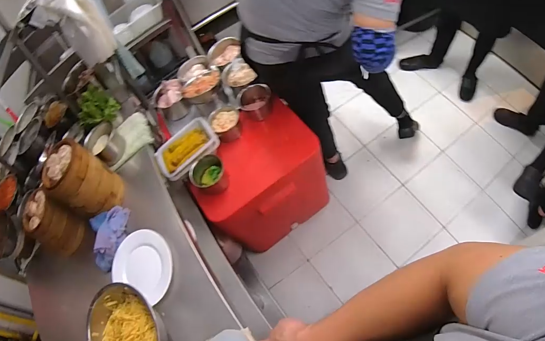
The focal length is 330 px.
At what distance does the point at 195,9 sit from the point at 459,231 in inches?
79.40

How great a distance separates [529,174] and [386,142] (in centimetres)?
78.3

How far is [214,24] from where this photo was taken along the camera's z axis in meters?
2.08

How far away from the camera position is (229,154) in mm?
1247

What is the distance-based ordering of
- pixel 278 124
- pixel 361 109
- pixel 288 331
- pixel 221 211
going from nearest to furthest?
pixel 288 331, pixel 221 211, pixel 278 124, pixel 361 109

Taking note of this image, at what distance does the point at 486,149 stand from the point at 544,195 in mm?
422

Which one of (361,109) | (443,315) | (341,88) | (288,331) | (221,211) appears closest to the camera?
(443,315)

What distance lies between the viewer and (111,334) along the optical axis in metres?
0.61

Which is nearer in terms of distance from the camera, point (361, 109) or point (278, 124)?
point (278, 124)

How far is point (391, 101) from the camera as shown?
1.40 meters

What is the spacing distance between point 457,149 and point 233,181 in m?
1.19

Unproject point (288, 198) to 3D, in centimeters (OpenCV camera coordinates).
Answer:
(5.8, 10.7, 123.3)

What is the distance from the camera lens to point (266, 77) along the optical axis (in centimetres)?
112.6

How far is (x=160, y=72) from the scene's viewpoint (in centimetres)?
229.5

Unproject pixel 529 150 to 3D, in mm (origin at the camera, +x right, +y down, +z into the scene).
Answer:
(1419, -117, 1396)

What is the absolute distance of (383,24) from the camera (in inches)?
24.54

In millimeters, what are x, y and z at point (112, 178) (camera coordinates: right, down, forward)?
(-444, 20, 816)

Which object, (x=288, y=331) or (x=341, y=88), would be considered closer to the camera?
(x=288, y=331)

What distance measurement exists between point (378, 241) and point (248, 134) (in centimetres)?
77.5

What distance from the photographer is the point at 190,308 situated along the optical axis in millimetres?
674

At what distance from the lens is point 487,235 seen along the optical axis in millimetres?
1293

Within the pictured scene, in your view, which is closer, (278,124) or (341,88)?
(278,124)

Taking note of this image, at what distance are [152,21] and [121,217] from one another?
1329 millimetres
